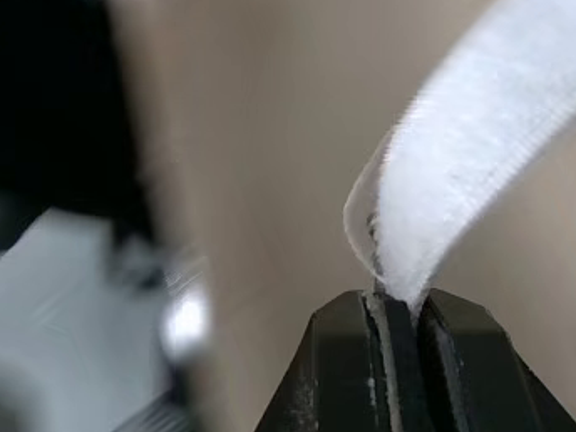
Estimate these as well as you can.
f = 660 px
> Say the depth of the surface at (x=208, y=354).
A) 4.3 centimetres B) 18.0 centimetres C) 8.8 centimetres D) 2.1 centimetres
B) 18.0 centimetres
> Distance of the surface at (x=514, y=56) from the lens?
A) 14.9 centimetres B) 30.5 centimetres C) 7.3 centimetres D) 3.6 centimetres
C) 7.3 centimetres
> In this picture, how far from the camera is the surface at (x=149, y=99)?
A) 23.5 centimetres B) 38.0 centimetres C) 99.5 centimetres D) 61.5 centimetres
A) 23.5 centimetres
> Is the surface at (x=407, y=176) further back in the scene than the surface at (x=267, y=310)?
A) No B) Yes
A) No
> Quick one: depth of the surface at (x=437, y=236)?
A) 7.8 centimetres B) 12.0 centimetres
A) 7.8 centimetres
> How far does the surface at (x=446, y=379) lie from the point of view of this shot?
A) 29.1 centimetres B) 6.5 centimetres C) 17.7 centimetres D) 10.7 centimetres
B) 6.5 centimetres
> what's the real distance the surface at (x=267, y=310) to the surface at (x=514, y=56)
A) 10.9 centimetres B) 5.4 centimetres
A) 10.9 centimetres
